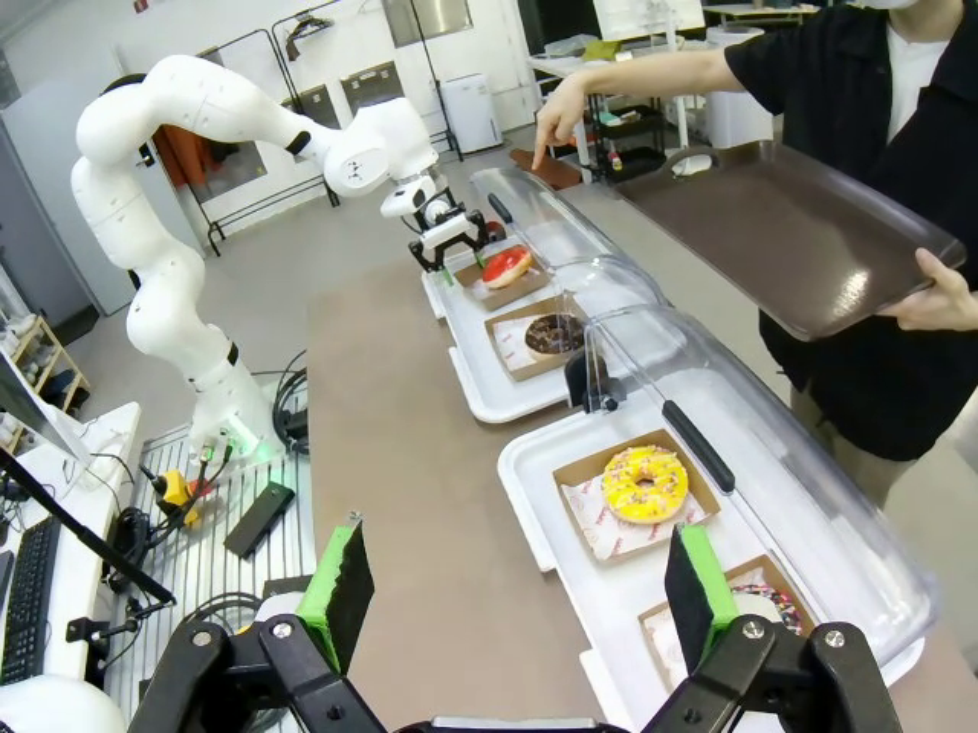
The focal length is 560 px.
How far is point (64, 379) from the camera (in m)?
2.697
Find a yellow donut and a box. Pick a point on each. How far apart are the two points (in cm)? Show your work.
Yellow donut: pixel (653, 503), depth ~ 55.5 cm
Box: pixel (627, 538), depth ~ 55.5 cm
Gap across the image ~ 4.6 cm
Depth gap = 55.5 - 55.5 = 0.0 cm
Distance = sqrt(gap across the image**2 + depth gap**2) = sqrt(4.6**2 + 0.0**2) = 4.6 cm
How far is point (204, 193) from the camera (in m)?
3.813
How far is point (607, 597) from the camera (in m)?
0.513
